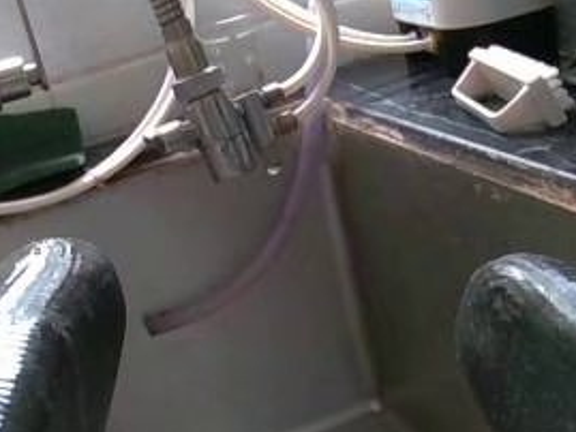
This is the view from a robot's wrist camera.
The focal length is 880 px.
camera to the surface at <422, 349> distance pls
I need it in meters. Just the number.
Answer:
0.503
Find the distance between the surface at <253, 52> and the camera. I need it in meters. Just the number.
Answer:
0.550
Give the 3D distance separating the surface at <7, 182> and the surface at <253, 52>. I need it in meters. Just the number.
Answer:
0.174
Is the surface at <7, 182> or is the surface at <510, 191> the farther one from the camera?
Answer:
surface at <7, 182>
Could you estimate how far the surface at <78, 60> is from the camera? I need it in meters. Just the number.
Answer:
0.550
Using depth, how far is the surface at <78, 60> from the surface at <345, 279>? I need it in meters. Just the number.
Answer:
0.226
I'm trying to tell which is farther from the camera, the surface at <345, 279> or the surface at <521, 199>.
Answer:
surface at <345, 279>
